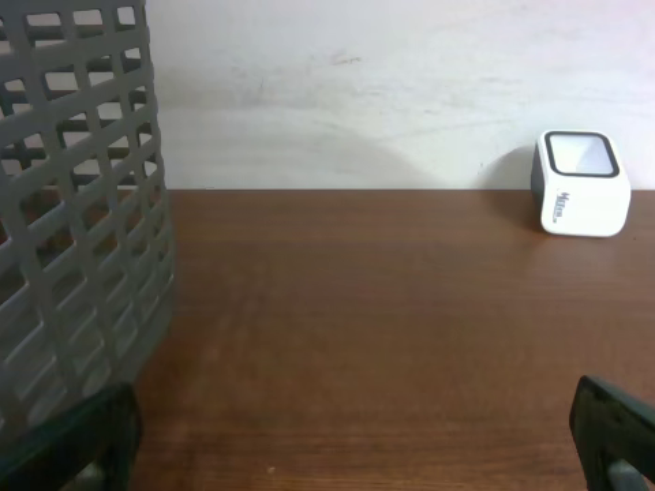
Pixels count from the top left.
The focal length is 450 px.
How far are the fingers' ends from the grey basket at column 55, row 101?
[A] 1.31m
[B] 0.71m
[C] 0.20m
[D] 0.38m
C
